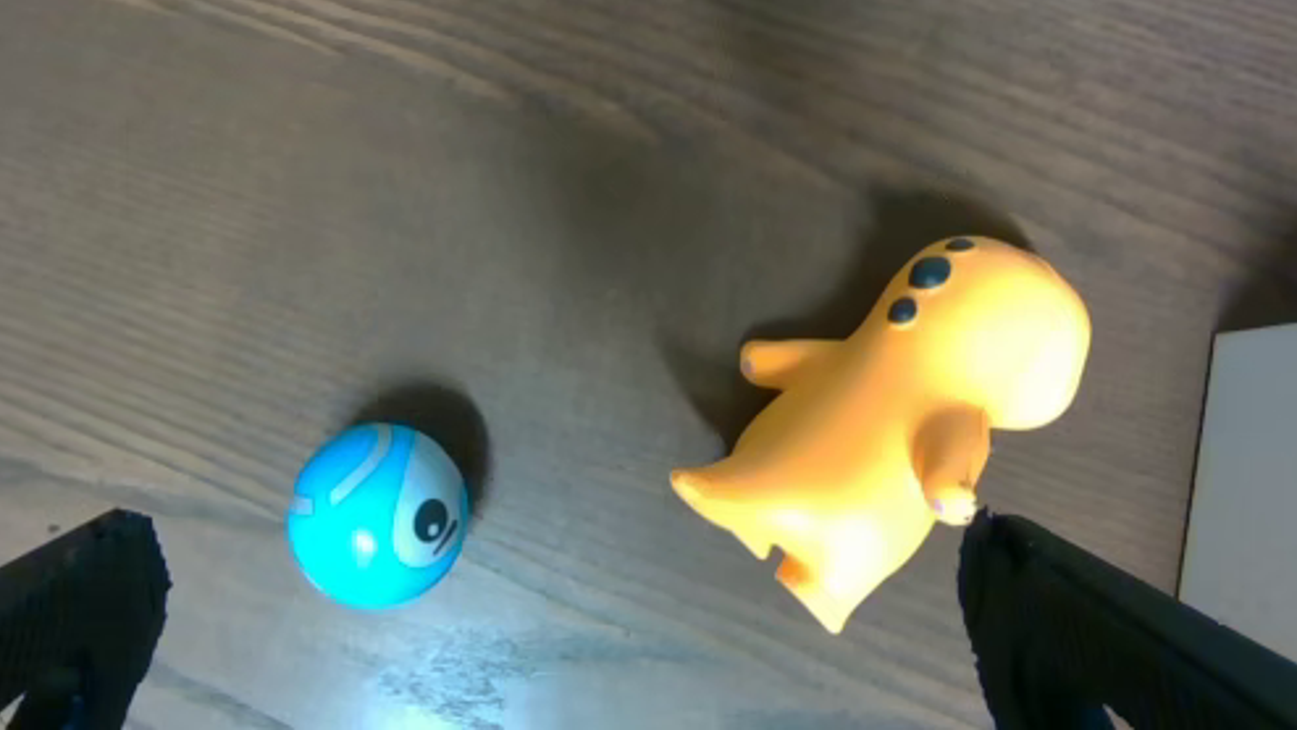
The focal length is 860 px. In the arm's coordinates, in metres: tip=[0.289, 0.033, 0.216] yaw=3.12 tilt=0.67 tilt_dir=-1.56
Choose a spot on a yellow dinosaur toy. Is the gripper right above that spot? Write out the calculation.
Yellow dinosaur toy: pixel (851, 466)
Where the gripper would land: (560, 480)
Offset right in the image ~ 0.089 m
Offset up in the image ~ 0.007 m
Image right, in the arm's axes = (cos(yaw), sin(yaw)) = (cos(3.12), sin(3.12)) = (-1.000, 0.022)
Image up, in the arm's axes = (-sin(yaw), cos(yaw)) = (-0.022, -1.000)
Move = offset right * image right + offset up * image up = 0.089 * (-1.000, 0.022) + 0.007 * (-0.022, -1.000) = (-0.089, -0.005) m
New position = tip + move = (0.289, 0.033) + (-0.089, -0.005) = (0.200, 0.028) m
Length of the move = sqrt((-0.089)**2 + (-0.005)**2) = 0.089 m
Lined up (within 0.02 m)? 0.089 >= 0.02, so no
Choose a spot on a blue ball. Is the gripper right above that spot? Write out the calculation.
Blue ball: pixel (379, 508)
Where the gripper would land: (560, 480)
Offset right in the image ~ -0.055 m
Offset up in the image ~ -0.007 m
Image right, in the arm's axes = (cos(yaw), sin(yaw)) = (cos(3.12), sin(3.12)) = (-1.000, 0.022)
Image up, in the arm's axes = (-sin(yaw), cos(yaw)) = (-0.022, -1.000)
Move = offset right * image right + offset up * image up = -0.055 * (-1.000, 0.022) + (-0.007) * (-0.022, -1.000) = (0.055, 0.006) m
New position = tip + move = (0.289, 0.033) + (0.055, 0.006) = (0.344, 0.039) m
Length of the move = sqrt(0.055**2 + 0.006**2) = 0.055 m
Lined up (within 0.02 m)? 0.055 >= 0.02, so no
